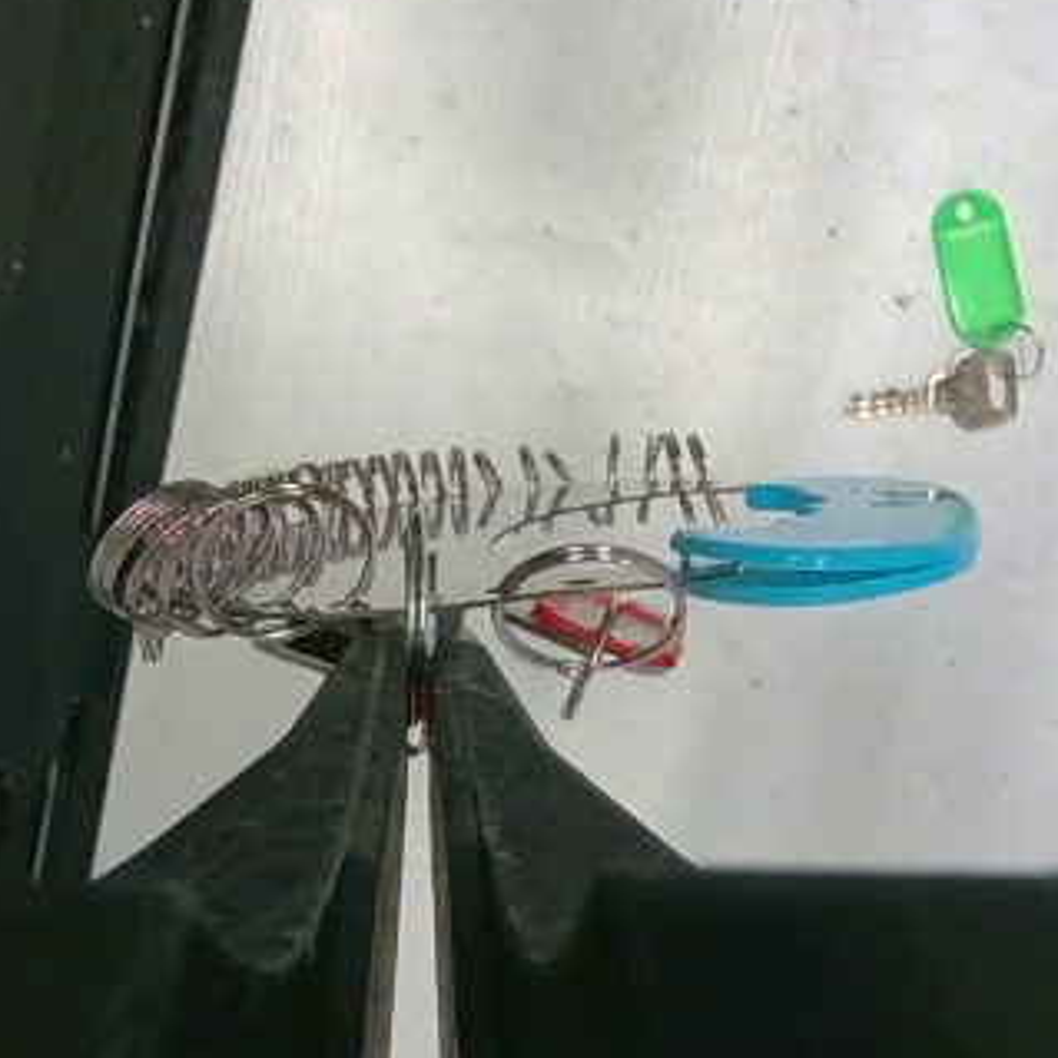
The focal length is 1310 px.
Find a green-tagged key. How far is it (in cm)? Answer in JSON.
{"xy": [976, 266], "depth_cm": 40.8}
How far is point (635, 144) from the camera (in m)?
0.411
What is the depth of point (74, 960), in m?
0.032
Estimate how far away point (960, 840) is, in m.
0.436
